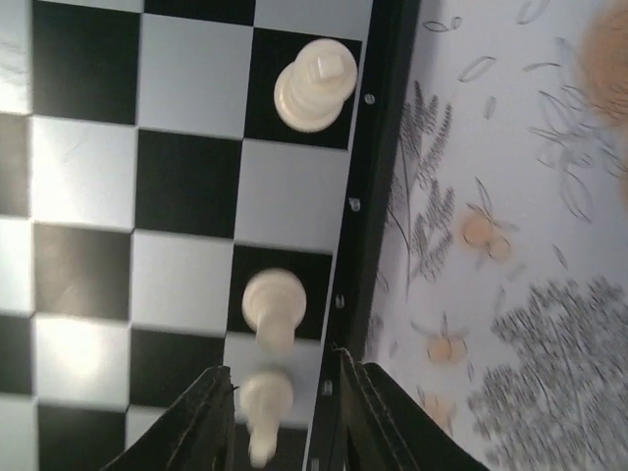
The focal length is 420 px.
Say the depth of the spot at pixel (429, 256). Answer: 6.1in
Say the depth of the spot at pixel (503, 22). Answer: 5.6in
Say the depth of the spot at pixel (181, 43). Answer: 4.7in
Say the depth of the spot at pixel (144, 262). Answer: 5.1in
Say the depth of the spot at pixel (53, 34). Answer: 4.5in
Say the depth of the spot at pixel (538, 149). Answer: 5.9in
